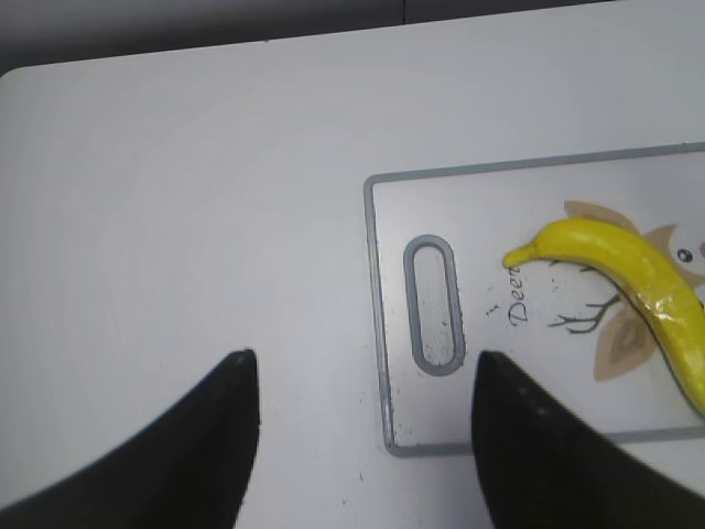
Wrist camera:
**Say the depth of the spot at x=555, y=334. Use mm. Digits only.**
415

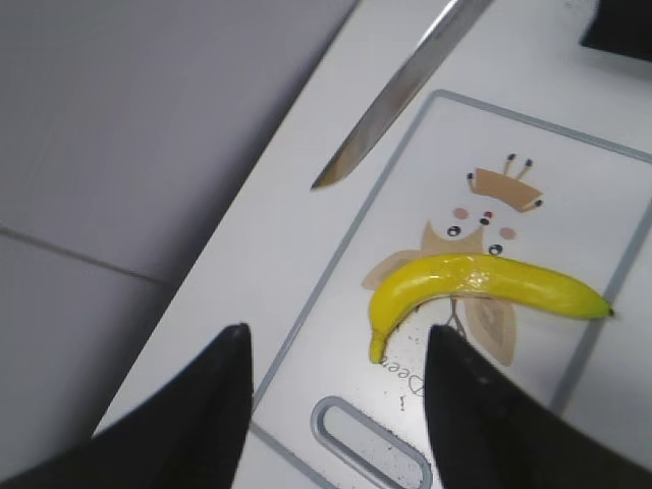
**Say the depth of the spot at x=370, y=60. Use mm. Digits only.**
504

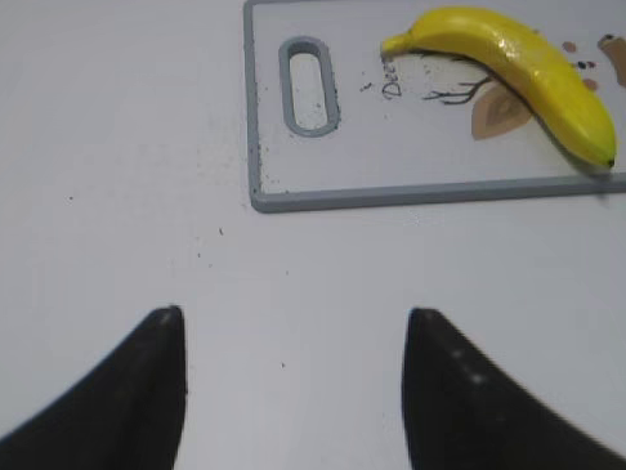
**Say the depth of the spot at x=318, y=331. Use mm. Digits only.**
370

